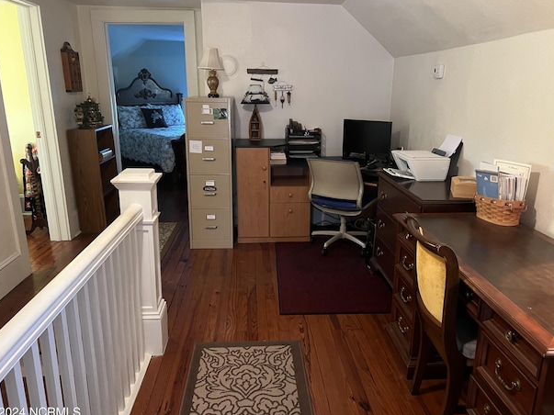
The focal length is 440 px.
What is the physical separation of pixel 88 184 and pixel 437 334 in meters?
3.56

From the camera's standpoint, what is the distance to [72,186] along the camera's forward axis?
4170mm

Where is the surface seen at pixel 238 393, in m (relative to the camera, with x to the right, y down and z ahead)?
(-0.18, 0.89, 2.08)

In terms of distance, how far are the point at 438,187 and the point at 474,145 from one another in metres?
0.36

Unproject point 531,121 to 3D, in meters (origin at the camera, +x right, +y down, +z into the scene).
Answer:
(1.24, -0.42, 2.11)

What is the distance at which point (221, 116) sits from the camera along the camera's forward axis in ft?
12.1

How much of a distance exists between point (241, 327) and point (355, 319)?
718 millimetres

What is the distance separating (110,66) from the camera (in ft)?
14.8

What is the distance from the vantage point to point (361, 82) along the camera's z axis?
13.9 feet

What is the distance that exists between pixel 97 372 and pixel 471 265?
4.60ft

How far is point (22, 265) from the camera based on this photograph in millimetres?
3250

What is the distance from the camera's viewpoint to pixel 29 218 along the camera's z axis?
15.2 ft

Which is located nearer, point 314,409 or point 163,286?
point 314,409

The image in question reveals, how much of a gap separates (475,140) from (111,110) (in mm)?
3575

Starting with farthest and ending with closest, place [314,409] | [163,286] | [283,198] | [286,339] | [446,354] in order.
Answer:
1. [283,198]
2. [163,286]
3. [286,339]
4. [314,409]
5. [446,354]

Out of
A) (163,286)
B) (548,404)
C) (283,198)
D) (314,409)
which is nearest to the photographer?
(548,404)

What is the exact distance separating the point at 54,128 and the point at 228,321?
2.41 m

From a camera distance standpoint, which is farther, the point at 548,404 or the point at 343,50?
the point at 343,50

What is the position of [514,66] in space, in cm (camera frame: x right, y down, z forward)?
(123, -73, 226)

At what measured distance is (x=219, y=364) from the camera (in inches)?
89.8

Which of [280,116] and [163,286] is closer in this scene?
[163,286]

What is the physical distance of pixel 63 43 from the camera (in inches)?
158

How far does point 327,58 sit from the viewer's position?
13.7ft
